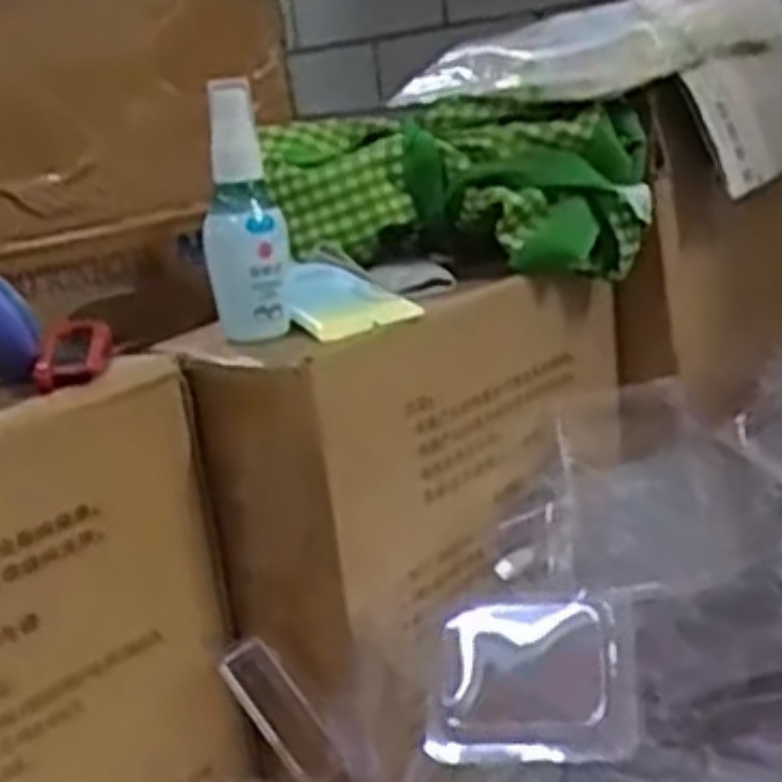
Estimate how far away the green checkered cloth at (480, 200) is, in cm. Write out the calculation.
Opposite edges: (266, 182), (649, 190)
Actual size ≈ 21.0 cm
Apparent size = √((649 − 266)² + (190 − 182)²) = 383 px
Focal length ≈ 1300 px
Depth = focal length × actual size ÷ apparent size = 1300 × 21.0 ÷ 383 = 71.3 cm
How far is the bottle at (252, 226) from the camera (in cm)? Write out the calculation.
Opposite edges: (229, 77), (256, 343)
Actual size ≈ 12.4 cm
Apparent size = √((256 − 229)² + (343 − 77)²) = 267 px
Depth = focal length × actual size ÷ apparent size = 1300 × 12.4 ÷ 267 = 60.4 cm
